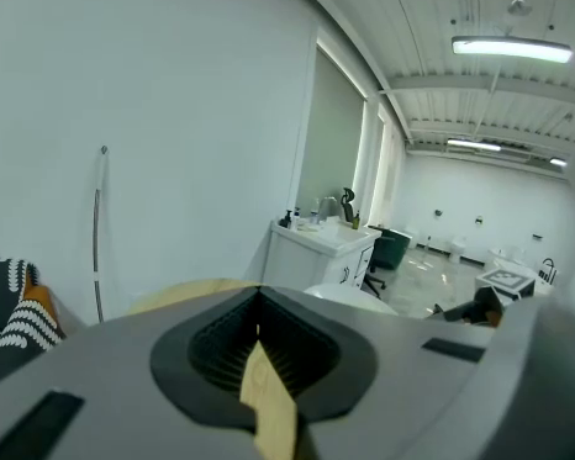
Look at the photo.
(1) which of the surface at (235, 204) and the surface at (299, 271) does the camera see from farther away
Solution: surface at (299, 271)
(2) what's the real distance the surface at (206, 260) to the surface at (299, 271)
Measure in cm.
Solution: 57.1
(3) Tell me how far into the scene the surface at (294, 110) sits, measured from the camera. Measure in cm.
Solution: 115.8
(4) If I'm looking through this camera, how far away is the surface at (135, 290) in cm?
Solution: 74.8
